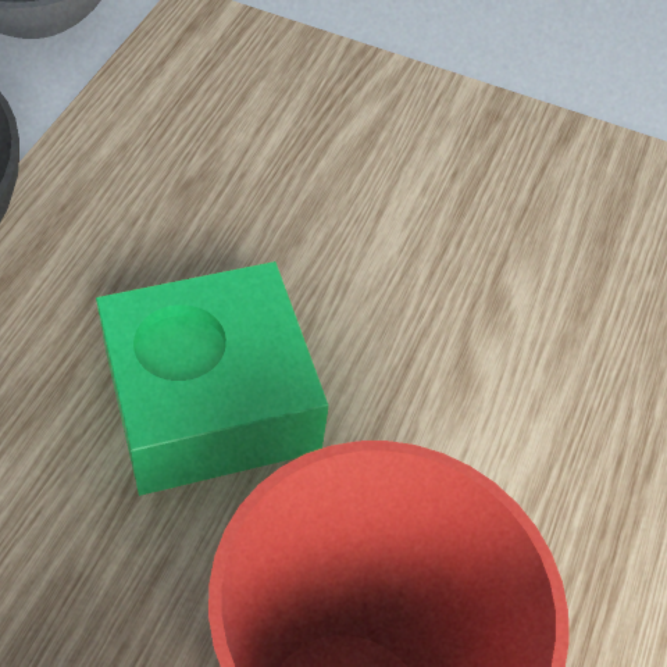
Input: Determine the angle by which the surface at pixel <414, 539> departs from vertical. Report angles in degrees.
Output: 7
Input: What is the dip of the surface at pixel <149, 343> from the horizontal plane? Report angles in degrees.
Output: 0
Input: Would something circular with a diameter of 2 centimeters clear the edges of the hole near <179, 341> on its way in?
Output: Yes.
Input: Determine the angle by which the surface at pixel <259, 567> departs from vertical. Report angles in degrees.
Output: 7
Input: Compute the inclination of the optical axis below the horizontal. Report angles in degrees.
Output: 54
